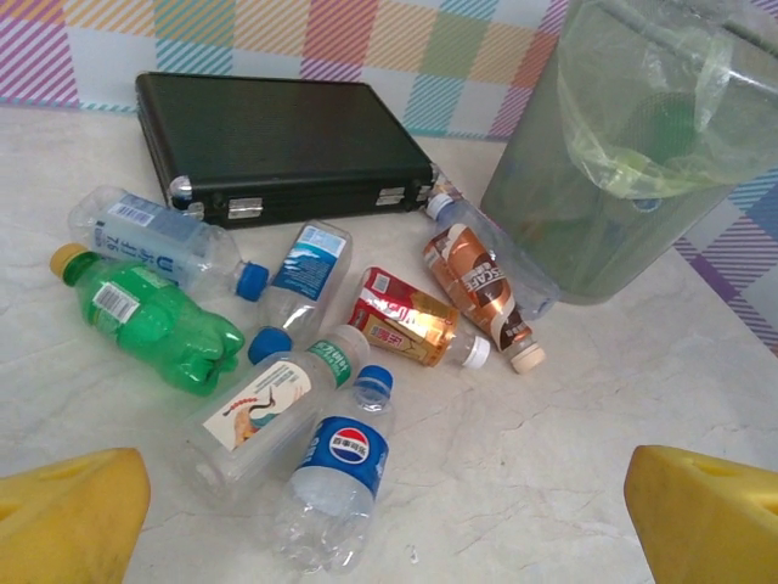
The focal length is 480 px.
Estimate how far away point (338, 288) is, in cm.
45.8
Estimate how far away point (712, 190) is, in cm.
43.9
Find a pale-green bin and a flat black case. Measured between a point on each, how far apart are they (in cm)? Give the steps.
Pale-green bin: at (632, 207), depth ≈ 45.4 cm
Flat black case: at (280, 146), depth ≈ 49.9 cm
Difference across the image ≈ 35.4 cm
Depth difference = 49.9 − 45.4 = 4.5 cm
Straight-line distance = √(difference across the image² + depth difference²) = √(35.4² + 4.5²) = 35.7 cm
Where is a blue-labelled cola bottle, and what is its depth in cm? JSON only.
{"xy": [338, 469], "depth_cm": 30.0}
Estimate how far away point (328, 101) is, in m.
0.59
